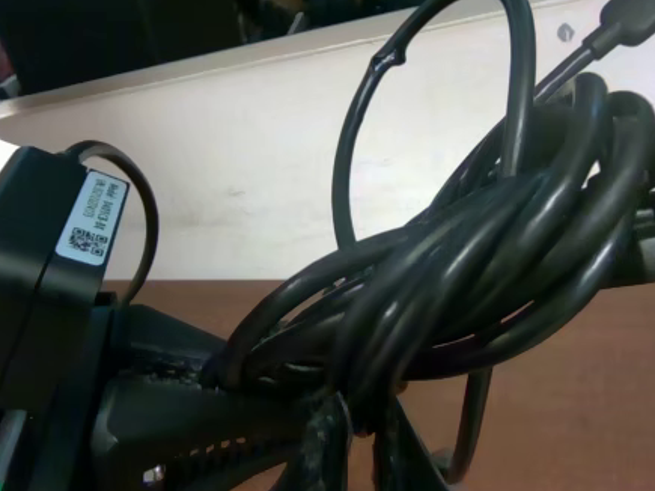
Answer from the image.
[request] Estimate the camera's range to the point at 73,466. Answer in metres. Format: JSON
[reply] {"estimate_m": 0.12}
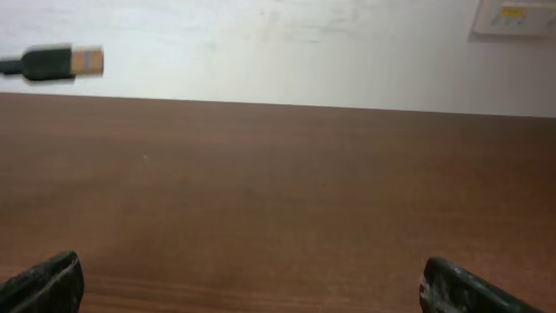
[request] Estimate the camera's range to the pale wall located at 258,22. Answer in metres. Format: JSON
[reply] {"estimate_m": 0.55}
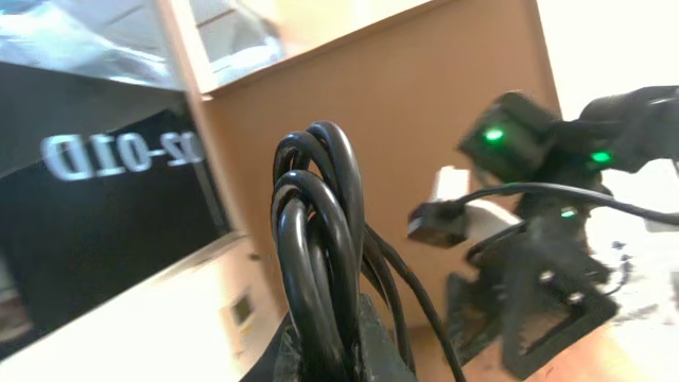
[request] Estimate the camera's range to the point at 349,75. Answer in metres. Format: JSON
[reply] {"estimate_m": 0.86}
